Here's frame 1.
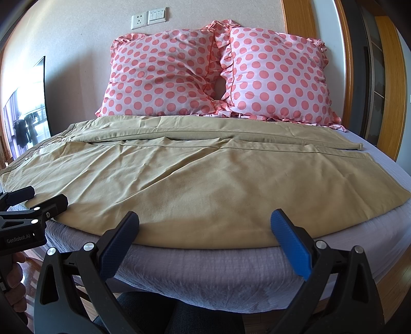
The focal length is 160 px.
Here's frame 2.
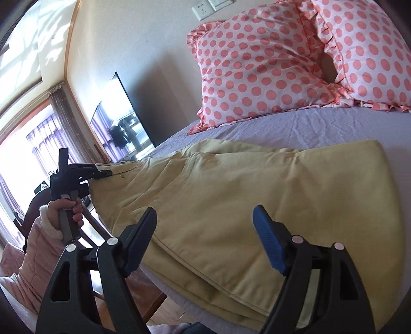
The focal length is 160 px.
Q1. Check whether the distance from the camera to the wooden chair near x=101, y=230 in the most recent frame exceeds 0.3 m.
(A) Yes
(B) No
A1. A

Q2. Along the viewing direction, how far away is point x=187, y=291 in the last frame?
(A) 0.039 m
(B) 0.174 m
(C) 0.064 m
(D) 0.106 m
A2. D

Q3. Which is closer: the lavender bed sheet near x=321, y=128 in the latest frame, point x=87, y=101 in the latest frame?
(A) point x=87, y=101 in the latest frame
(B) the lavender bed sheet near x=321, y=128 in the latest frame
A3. B

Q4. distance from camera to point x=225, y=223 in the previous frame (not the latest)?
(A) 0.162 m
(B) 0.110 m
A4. B

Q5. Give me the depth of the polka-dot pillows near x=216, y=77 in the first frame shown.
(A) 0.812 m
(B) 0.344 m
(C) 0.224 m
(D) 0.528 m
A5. D

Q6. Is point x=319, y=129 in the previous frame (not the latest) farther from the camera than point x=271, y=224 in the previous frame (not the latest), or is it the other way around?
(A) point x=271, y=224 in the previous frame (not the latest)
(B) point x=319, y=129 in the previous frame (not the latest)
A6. B

